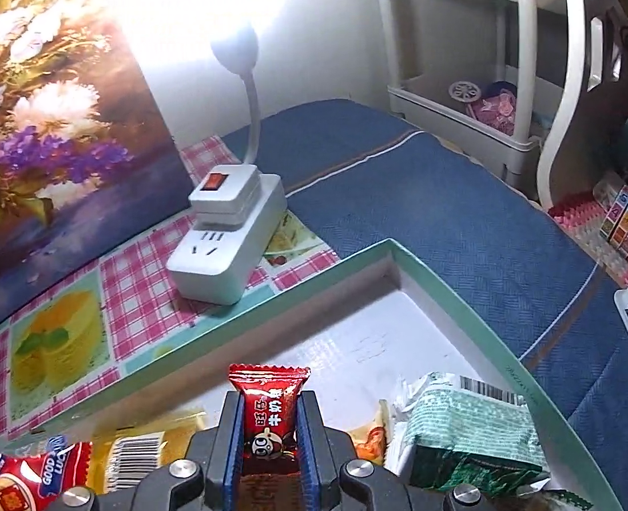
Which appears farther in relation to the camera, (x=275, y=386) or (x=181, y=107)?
(x=181, y=107)

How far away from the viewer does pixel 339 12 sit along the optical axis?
40.3cm

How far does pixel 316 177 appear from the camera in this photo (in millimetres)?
323

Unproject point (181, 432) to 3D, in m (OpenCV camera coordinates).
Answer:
(-0.059, 0.079, 0.135)

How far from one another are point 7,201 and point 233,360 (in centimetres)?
26.1

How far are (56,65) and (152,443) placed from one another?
30.6 cm

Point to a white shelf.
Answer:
(477, 78)

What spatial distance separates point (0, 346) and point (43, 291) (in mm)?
75

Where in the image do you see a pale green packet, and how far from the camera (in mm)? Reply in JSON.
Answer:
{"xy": [465, 432], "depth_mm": 111}

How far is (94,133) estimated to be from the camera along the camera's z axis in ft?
0.828

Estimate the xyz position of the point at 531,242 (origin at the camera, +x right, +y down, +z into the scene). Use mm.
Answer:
(171, -16, 238)

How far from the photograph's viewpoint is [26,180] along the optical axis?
0.763ft

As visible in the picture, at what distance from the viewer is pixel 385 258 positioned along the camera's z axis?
0.704ft

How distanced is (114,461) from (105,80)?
11.49 inches

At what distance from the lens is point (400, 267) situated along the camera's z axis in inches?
8.42

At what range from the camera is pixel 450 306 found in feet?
0.602

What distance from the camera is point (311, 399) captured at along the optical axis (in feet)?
0.357

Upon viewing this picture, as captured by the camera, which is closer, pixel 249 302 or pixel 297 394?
pixel 297 394

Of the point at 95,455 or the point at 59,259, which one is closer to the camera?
the point at 95,455

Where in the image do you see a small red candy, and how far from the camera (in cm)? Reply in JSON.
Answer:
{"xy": [268, 409], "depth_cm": 10.7}
